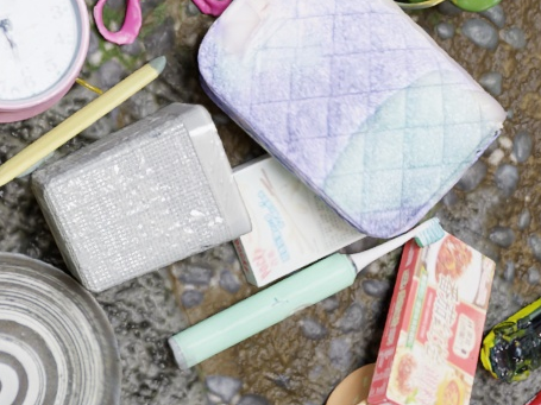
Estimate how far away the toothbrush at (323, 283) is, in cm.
80.0
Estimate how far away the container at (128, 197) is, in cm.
71.7
